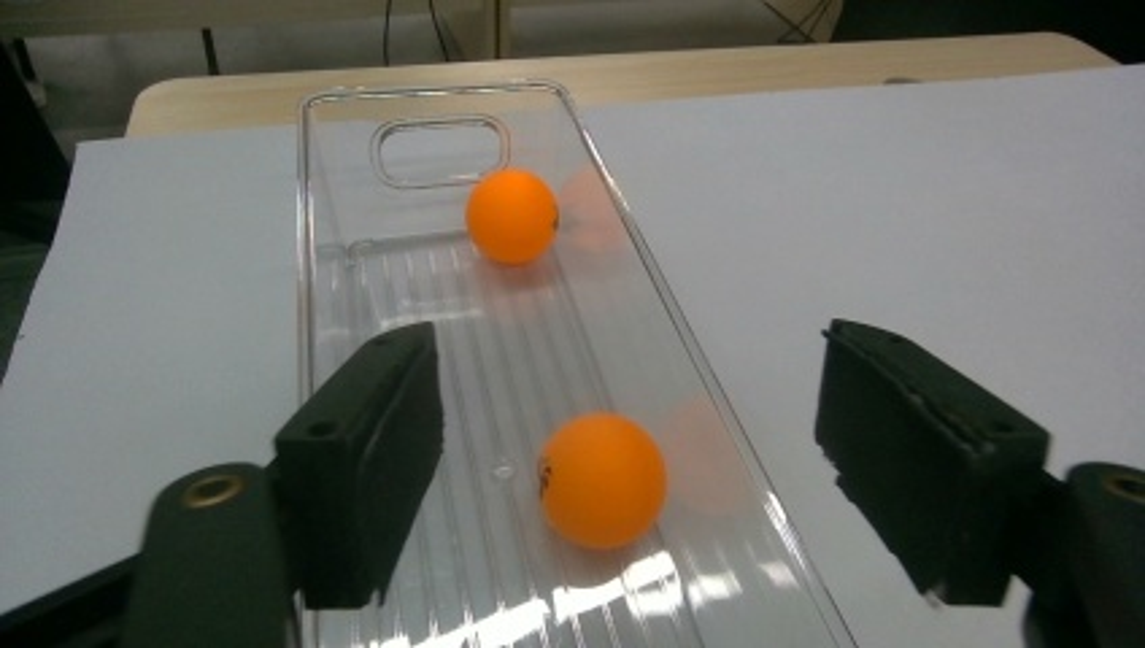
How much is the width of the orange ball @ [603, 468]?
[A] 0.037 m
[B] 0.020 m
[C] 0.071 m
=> A
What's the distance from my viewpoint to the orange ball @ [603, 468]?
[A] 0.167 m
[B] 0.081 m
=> A
